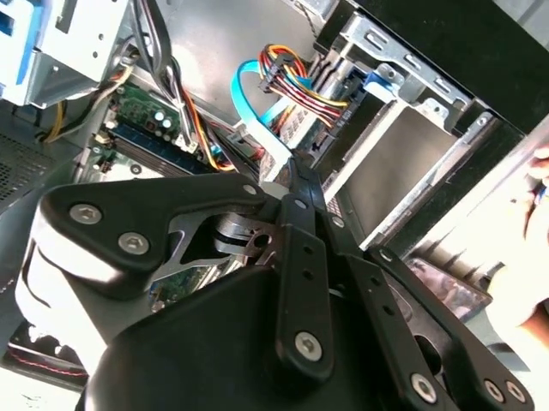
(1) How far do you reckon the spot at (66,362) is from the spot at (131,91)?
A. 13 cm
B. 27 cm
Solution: B. 27 cm
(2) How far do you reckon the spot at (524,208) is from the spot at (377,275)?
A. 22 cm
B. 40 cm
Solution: B. 40 cm
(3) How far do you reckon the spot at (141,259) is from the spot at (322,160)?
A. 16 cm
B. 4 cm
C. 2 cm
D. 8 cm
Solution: A. 16 cm
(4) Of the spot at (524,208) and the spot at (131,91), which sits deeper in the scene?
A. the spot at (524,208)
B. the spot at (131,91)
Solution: A. the spot at (524,208)
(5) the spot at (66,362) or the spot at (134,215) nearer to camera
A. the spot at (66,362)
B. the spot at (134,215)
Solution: B. the spot at (134,215)
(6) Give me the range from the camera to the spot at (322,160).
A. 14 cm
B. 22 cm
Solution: B. 22 cm
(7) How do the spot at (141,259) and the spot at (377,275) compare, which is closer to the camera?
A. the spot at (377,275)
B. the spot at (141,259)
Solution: B. the spot at (141,259)
